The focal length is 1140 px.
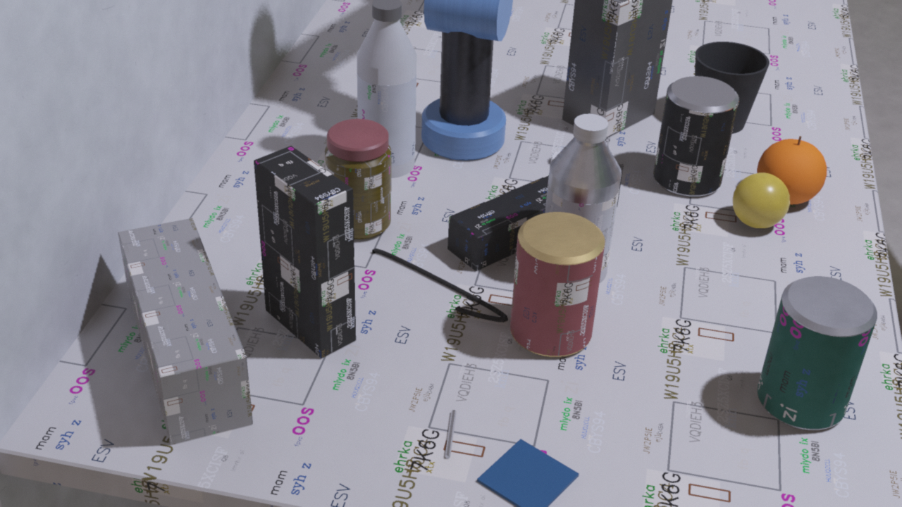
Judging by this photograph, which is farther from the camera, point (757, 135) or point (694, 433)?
point (757, 135)

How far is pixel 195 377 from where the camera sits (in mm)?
873

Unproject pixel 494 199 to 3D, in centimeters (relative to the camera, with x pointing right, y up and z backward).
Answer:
(4.3, 5.3, -112.8)

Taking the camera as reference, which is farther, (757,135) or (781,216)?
(757,135)

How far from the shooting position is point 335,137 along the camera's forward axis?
1.084m

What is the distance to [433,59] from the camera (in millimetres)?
1455

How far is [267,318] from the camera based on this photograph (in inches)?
40.65

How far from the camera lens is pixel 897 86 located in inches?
117.00

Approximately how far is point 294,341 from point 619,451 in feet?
0.984

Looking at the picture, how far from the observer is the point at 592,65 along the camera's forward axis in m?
1.271

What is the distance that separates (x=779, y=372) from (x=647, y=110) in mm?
498

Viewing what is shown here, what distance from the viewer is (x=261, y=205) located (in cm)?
96.5

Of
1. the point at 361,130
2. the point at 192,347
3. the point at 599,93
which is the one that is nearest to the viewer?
the point at 192,347

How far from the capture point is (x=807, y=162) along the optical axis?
46.09 inches

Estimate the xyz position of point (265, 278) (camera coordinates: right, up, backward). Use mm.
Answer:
(-165, -22, -1015)

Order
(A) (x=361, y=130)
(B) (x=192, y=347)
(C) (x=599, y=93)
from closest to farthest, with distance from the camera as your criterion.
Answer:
(B) (x=192, y=347) → (A) (x=361, y=130) → (C) (x=599, y=93)

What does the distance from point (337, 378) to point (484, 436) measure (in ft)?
0.460

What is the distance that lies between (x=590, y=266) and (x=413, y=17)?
0.711m

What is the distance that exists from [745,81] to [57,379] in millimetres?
791

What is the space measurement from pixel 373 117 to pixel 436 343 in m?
0.288

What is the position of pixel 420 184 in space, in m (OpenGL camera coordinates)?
(-0.033, 0.074, -1.219)

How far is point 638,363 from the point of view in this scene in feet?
3.283

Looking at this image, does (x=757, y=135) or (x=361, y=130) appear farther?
(x=757, y=135)
